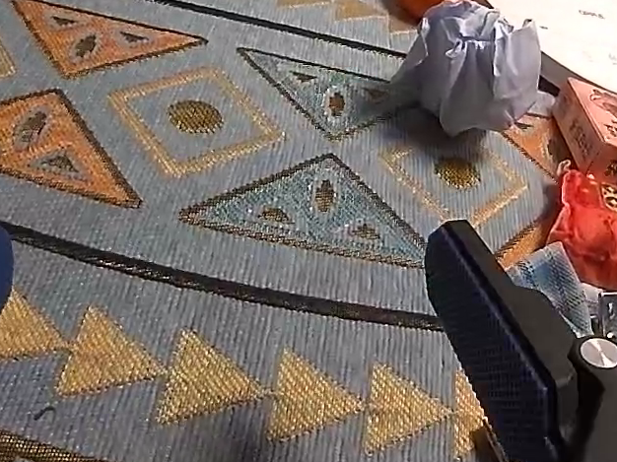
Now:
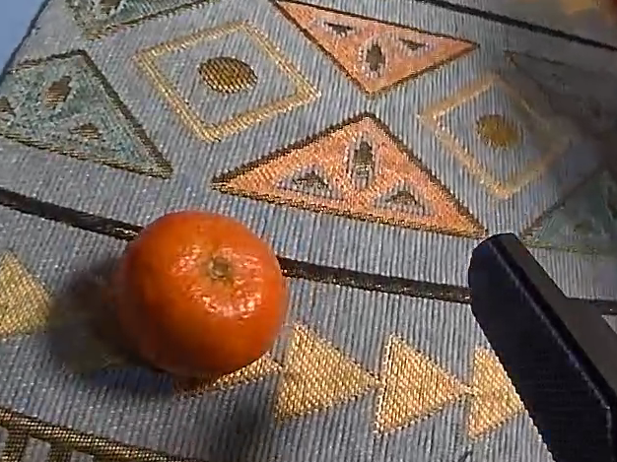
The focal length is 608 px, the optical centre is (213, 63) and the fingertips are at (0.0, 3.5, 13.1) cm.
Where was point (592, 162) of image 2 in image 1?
[311, 154]
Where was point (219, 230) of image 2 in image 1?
out of view
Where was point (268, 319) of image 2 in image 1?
out of view
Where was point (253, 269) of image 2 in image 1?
out of view
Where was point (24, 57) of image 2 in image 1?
out of view
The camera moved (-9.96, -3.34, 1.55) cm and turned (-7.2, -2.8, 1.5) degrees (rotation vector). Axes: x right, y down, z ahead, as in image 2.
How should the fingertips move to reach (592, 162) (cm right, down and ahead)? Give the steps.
In image 1: (311, 154)
Lens distortion: too large to triangulate
Estimated depth: about 19.8 cm
Right of the camera: about 14.5 cm
Down from the camera: about 3.8 cm
From the fingertips = (right, down, depth) - fingertips = (14.5, 3.8, 19.8) - (0.0, 3.5, 13.1) = (14.5, 0.3, 6.7) cm
Is that point where the fingertips would close? no
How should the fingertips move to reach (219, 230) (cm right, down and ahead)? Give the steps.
In image 1: out of view, so can't triangulate
Estimated depth: about 13.6 cm
Right of the camera = (x - centre x) * depth / focal length = (219 - 213) * 13.6 / 608 = 0.1 cm
Down from the camera = (y - centre y) * depth / focal length = (230 - 63) * 13.6 / 608 = 3.7 cm
From the fingertips = (right, down, depth) - fingertips = (0.1, 3.7, 13.6) - (0.0, 3.5, 13.1) = (0.1, 0.2, 0.5) cm
Is that point where the fingertips would close? yes
